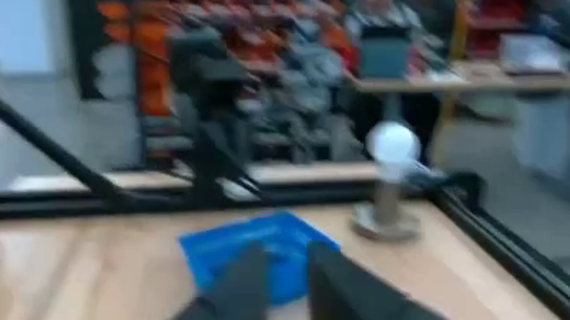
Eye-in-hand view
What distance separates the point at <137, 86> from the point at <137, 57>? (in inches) approx 6.0 in
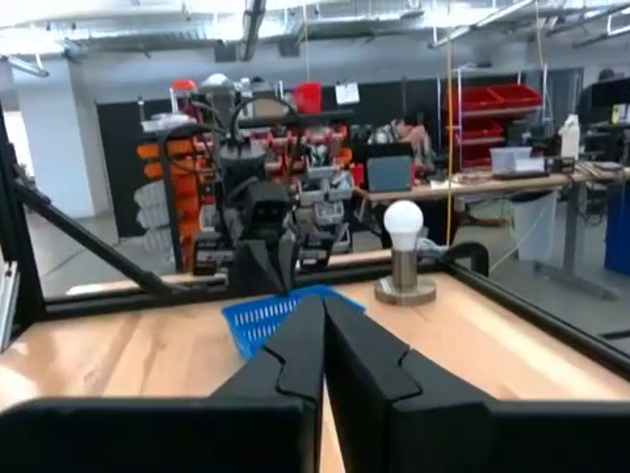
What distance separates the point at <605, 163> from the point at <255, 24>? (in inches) approx 127.0 in
